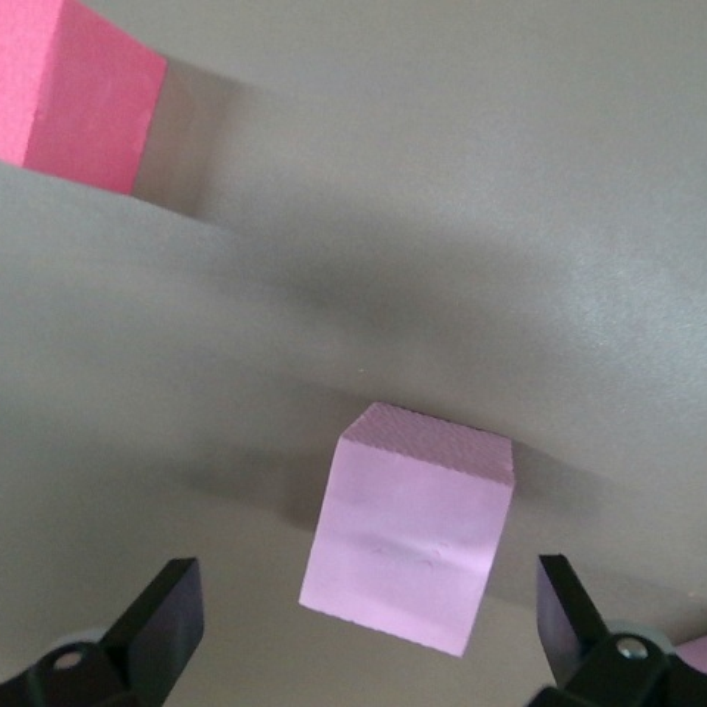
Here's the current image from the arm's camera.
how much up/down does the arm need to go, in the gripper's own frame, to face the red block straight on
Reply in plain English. 146 millimetres up in the wrist view.
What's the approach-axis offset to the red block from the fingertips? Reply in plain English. 45 millimetres along the approach axis.
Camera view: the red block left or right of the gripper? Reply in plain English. Confirmed: left.
